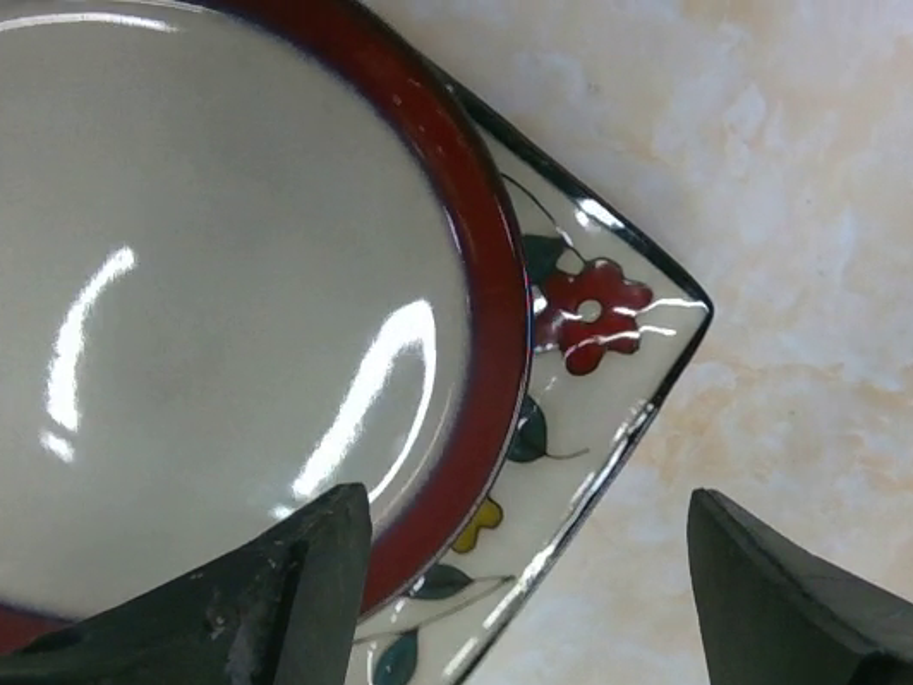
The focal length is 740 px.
**If the image is split into two equal columns numbered 0 and 1 from the right, which holds the square leaf-patterned plate @ (620, 304), column 0 or column 1?**
column 0

**If the image were cropped to keep only x >= width / 2, would the part of the square leaf-patterned plate @ (620, 304) be cut out?**
no

**If the red-rimmed round plate @ (155, 282) must end up exactly halfway across the photo, which way does it travel, left or right?**
right

